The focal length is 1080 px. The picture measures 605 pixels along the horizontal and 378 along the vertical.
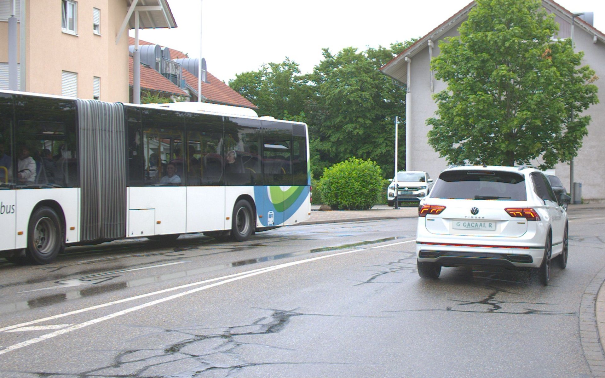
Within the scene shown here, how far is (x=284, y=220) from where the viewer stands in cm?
2475

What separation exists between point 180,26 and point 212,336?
40.9 m

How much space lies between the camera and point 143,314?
11.5 m

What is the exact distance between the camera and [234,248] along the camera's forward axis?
21070mm

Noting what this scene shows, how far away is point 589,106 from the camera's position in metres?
49.2

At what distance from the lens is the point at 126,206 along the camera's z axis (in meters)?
19.6

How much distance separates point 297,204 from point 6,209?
9.93m

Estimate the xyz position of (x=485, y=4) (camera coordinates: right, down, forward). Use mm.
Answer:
(10301, -9995, 60216)

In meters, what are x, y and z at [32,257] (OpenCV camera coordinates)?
(-4.31, 1.15, 17.39)

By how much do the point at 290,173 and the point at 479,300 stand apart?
11.9 metres

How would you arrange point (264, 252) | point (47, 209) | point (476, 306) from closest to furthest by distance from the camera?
point (476, 306), point (47, 209), point (264, 252)

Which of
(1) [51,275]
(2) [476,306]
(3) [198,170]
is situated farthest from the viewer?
(3) [198,170]

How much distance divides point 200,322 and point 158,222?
971 centimetres

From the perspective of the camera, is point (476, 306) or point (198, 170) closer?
point (476, 306)

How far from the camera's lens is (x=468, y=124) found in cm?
4750

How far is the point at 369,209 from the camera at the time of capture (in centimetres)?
3949

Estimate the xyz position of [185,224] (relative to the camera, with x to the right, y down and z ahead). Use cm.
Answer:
(-227, 77, 2122)

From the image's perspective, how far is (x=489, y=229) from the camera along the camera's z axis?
14.1 meters

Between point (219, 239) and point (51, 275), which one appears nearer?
point (51, 275)

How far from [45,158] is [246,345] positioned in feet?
29.6

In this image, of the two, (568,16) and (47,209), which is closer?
(47,209)

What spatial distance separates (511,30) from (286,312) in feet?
123

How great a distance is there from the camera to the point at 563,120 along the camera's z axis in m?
48.8
